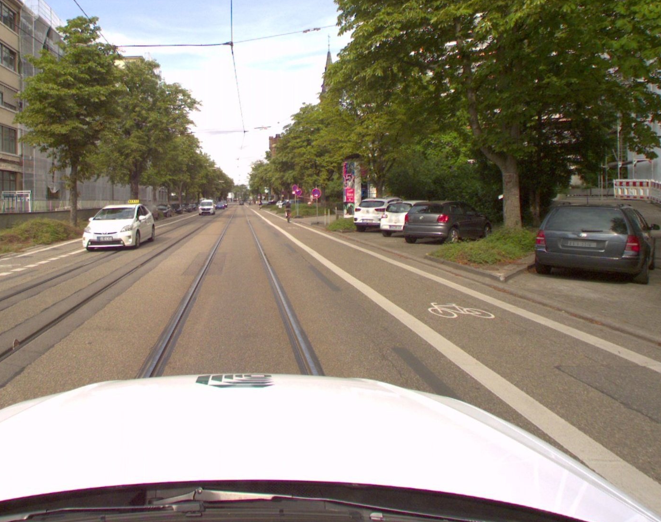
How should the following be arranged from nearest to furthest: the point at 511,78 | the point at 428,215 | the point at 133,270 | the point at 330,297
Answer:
the point at 330,297 < the point at 133,270 < the point at 511,78 < the point at 428,215

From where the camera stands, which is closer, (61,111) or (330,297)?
(330,297)

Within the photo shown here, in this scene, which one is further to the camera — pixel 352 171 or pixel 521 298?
pixel 352 171

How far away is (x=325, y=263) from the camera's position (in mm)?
11629

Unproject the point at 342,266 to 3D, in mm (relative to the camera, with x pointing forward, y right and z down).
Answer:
(11175, 191, 99)

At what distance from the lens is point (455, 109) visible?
17923 mm

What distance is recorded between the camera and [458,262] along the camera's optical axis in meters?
11.4

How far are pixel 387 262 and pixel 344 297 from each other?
4971mm

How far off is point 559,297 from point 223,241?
11.6 metres

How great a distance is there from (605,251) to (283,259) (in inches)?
256

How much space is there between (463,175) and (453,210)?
13345 mm

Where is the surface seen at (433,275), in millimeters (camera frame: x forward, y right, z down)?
(10181, 1966, 245)

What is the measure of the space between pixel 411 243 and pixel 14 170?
130ft

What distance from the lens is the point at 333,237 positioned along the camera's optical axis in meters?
20.1

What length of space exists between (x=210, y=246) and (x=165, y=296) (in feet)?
26.7

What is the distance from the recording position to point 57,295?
23.0 ft

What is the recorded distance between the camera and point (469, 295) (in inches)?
325

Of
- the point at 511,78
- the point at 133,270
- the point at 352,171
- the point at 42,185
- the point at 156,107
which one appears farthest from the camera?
the point at 42,185

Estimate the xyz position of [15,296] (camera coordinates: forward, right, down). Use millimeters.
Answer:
(6834, -5167, 638)

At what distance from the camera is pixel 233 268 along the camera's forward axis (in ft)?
33.7

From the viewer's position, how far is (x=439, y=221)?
630 inches

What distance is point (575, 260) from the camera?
9.56 meters

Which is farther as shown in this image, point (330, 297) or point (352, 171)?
point (352, 171)
